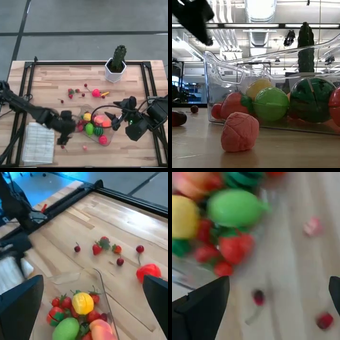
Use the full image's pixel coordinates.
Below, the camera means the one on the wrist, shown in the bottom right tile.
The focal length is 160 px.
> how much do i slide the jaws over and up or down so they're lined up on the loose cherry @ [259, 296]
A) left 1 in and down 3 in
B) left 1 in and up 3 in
A)
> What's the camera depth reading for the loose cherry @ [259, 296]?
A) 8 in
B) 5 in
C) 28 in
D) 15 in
A)
